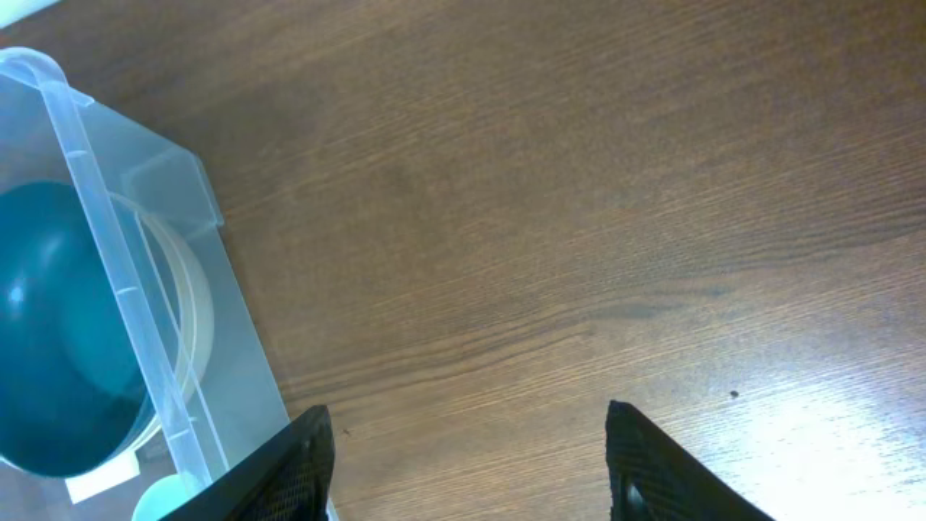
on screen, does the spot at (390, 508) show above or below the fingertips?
below
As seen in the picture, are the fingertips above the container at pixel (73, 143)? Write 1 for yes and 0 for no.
0
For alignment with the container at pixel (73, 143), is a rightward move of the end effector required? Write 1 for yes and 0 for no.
0
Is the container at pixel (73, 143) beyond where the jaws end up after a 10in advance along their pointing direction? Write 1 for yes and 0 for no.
0
